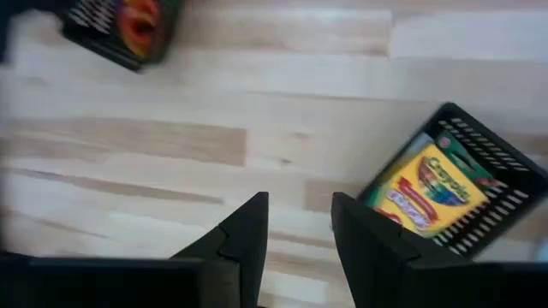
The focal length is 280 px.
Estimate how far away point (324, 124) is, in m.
0.308
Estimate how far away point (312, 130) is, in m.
0.311
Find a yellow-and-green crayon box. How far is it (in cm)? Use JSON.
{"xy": [429, 195], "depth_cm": 26.3}
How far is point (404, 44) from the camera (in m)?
0.277
